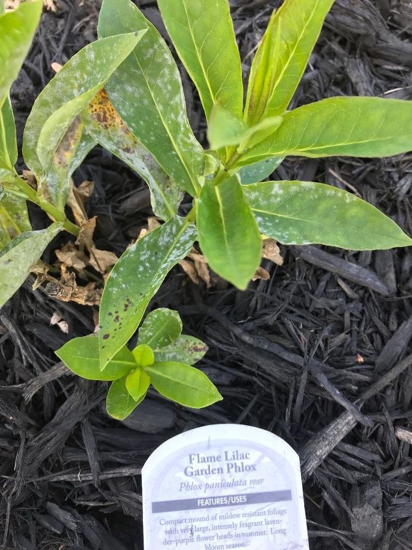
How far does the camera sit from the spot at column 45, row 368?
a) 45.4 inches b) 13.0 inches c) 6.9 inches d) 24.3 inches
b
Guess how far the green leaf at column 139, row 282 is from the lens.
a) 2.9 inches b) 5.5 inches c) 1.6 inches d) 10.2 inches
d
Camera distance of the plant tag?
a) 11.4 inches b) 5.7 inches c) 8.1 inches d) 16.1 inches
a
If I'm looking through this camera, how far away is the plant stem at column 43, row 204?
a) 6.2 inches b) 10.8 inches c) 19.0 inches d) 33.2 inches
b
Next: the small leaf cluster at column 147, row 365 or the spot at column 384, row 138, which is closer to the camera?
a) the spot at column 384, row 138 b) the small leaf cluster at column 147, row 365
a
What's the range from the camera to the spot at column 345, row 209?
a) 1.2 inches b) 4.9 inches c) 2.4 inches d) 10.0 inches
d
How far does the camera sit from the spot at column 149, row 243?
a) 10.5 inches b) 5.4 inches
a
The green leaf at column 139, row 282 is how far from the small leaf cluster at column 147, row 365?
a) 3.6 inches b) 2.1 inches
b
